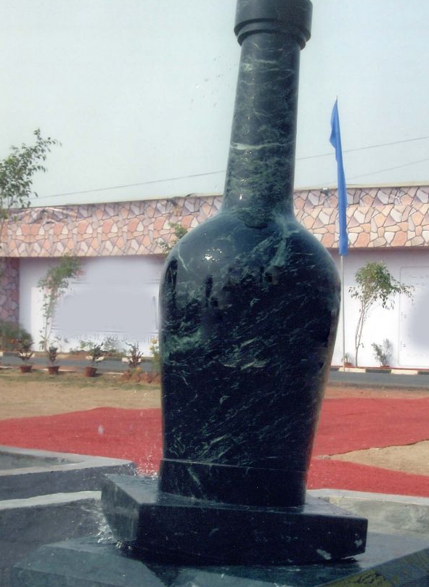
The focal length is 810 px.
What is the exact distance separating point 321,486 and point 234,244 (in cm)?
384

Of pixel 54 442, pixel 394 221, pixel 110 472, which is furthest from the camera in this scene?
pixel 394 221

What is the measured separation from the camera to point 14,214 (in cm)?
1915

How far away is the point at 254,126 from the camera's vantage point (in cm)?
279

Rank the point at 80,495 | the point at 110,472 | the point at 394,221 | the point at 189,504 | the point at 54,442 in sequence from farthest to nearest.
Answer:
the point at 394,221 → the point at 54,442 → the point at 110,472 → the point at 80,495 → the point at 189,504

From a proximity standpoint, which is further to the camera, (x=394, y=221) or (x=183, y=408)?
(x=394, y=221)

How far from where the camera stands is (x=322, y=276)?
2695 millimetres

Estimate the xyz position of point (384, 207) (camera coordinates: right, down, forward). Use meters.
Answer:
(3.90, -1.98, 18.55)

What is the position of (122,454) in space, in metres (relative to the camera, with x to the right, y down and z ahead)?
(-0.88, 1.54, 7.75)

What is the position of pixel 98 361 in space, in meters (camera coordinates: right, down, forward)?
(-2.64, 1.55, 18.41)

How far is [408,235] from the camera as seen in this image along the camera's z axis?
1845 centimetres

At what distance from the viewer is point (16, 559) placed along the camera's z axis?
3.51m

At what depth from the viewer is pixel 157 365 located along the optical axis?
16091 mm

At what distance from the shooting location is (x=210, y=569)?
2521 millimetres

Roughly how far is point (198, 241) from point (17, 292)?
22.0m

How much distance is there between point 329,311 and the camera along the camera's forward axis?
106 inches

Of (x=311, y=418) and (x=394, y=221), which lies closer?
(x=311, y=418)

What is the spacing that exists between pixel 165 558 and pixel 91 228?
45.3 feet

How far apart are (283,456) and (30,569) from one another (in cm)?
96

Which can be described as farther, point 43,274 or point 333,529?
point 43,274

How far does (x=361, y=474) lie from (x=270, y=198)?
15.2ft

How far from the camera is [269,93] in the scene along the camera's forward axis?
277 centimetres

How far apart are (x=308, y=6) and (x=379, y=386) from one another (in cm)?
1388
